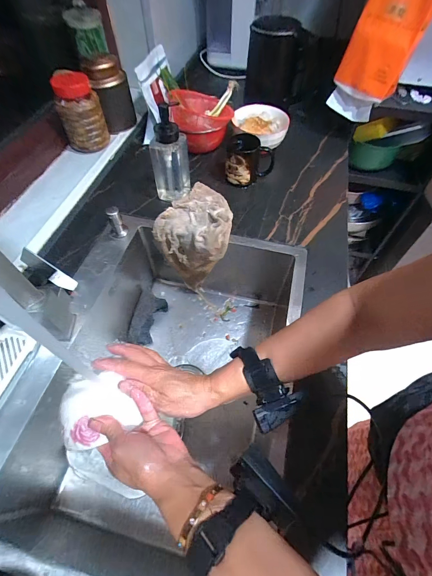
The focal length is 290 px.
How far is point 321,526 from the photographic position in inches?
14.23

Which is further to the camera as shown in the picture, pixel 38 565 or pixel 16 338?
pixel 16 338

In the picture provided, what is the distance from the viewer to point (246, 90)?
3.286 ft

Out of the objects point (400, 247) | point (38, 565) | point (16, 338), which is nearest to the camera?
point (38, 565)

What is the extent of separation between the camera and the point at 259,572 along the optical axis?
0.21 meters

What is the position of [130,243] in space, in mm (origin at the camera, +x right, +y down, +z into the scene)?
(-198, -102, 665)

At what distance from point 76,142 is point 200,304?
509 millimetres

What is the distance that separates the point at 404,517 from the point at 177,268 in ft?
1.97

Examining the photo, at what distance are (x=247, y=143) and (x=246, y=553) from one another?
0.74 metres

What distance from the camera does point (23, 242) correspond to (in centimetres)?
58.8

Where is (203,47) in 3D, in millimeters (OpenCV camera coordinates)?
(-54, -1011, 1211)

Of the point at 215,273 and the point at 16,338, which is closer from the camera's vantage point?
the point at 16,338

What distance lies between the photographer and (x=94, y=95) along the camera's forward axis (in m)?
0.67

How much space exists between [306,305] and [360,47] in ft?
2.26

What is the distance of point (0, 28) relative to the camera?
0.70 m

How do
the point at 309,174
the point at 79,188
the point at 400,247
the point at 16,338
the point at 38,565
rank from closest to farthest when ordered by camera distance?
the point at 38,565 → the point at 16,338 → the point at 79,188 → the point at 309,174 → the point at 400,247

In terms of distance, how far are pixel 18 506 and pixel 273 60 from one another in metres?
1.21

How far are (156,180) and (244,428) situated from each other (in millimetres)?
613

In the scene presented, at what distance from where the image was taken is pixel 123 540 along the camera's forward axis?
48.9cm

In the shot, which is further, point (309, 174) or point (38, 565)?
point (309, 174)

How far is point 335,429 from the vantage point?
430mm

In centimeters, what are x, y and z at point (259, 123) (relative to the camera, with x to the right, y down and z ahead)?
(11.7, -44.4, 77.9)

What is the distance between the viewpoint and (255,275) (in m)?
0.77
